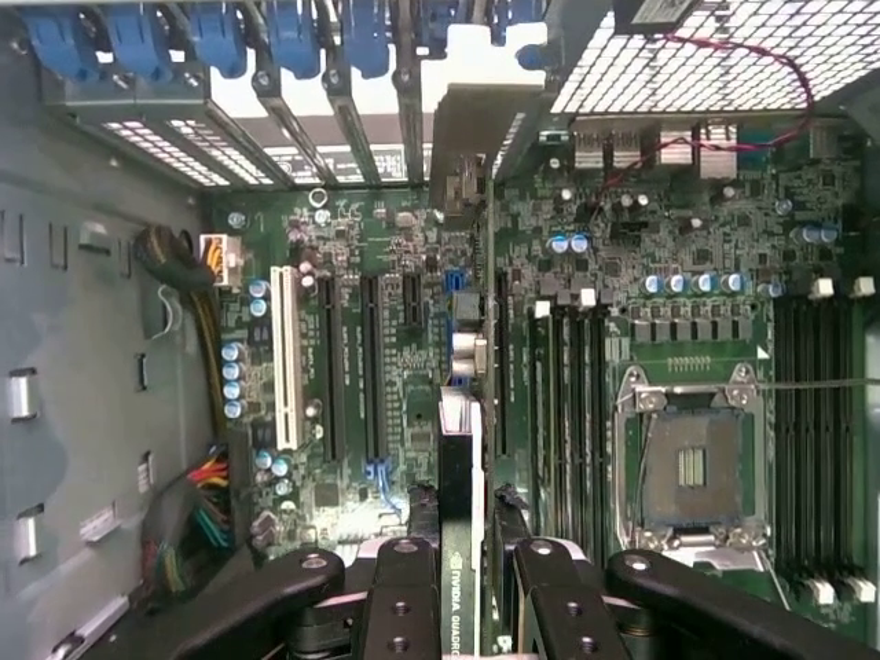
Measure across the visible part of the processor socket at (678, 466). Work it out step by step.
True size ≈ 7.9 cm
Edges: (612, 466), (766, 466)
Apparent size = 766 − 612 = 154 px
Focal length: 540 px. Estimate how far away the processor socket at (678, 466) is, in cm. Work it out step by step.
Depth = focal length × true size / apparent size = 540 × 7.9 / 154 = 27.7 cm
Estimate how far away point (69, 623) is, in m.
0.161
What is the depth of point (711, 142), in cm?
23.7
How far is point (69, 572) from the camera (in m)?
0.163
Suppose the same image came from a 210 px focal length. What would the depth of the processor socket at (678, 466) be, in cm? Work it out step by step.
Depth = focal length × true size / apparent size = 210 × 7.9 / 154 = 10.8 cm
